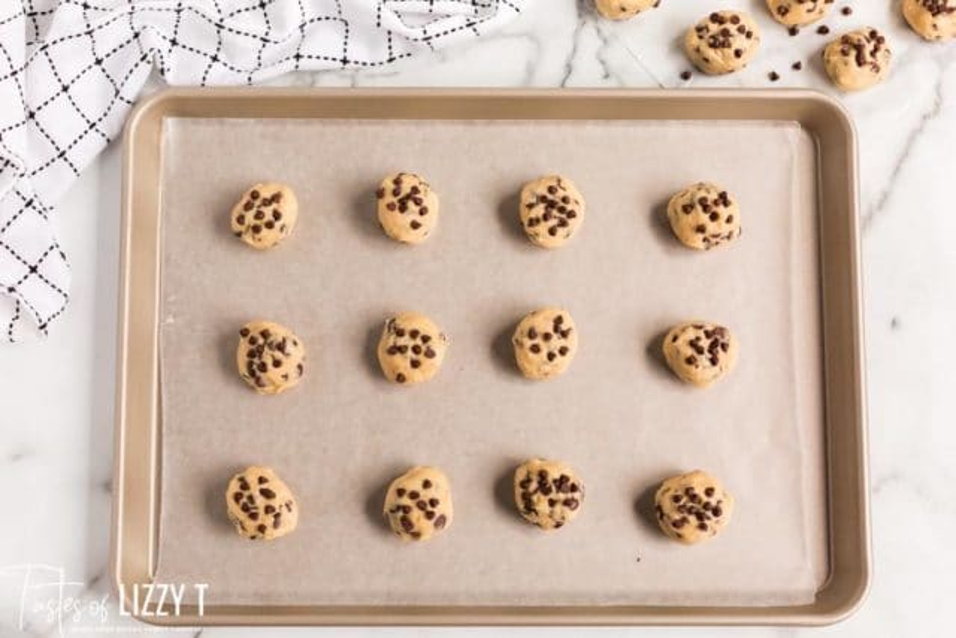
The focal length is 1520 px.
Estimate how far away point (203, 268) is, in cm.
93.4
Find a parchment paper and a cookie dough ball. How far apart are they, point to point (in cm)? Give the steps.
Parchment paper: pixel (478, 365), depth ≈ 92.7 cm
Cookie dough ball: pixel (692, 507), depth ≈ 89.6 cm
Offset across the image ≈ 15.0 cm
Depth offset = 92.7 - 89.6 = 3.1 cm
Distance = √(offset across the image² + depth offset²) = √(15.0² + 3.1²) = 15.3 cm
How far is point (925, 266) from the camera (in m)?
0.950
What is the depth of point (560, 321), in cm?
90.8
